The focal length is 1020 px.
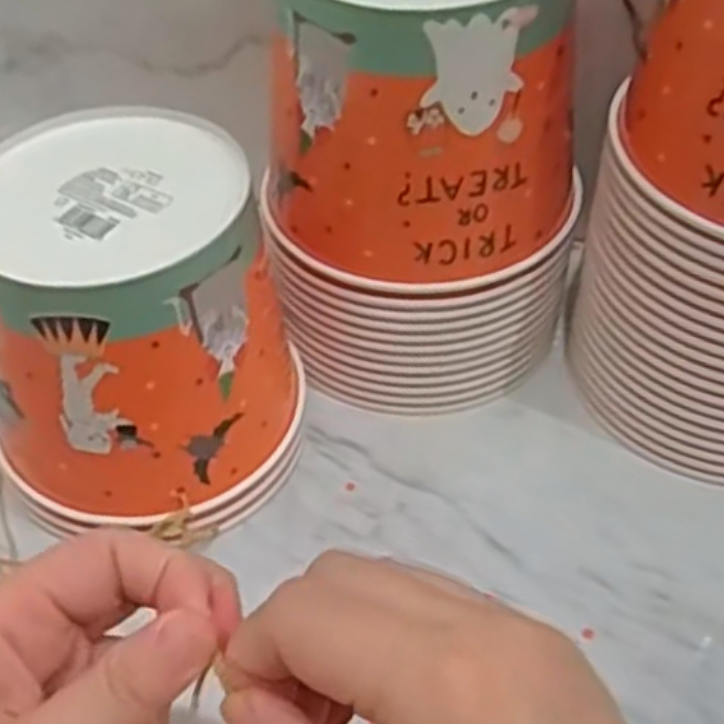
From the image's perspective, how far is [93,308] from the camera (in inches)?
15.67

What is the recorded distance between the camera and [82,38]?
24.38 inches

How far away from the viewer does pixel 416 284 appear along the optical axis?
49.6cm

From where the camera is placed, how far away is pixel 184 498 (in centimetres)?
46.9

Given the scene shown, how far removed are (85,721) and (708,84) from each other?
0.321 metres

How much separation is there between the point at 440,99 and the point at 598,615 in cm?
23.9

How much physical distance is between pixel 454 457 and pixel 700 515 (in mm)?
119

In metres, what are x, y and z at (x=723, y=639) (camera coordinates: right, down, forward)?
(0.158, 0.122, 0.461)

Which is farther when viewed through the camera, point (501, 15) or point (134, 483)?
point (134, 483)

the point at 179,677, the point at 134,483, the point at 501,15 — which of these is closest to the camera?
the point at 179,677

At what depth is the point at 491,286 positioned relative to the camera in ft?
1.646

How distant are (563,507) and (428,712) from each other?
291 mm

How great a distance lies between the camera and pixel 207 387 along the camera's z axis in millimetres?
441

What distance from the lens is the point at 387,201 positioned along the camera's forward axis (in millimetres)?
462

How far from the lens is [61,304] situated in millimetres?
399

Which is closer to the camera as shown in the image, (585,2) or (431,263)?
(431,263)

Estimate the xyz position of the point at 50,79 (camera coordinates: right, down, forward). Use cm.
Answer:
(-19.7, -17.9, 63.0)

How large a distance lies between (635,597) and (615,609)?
11mm

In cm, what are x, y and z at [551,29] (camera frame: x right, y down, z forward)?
(7.8, -13.8, 43.1)

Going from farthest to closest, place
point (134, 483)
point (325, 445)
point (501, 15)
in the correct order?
point (325, 445)
point (134, 483)
point (501, 15)

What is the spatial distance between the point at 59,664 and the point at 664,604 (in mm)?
297

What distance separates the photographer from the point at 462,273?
0.489 m

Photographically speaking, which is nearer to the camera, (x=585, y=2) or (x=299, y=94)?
(x=299, y=94)
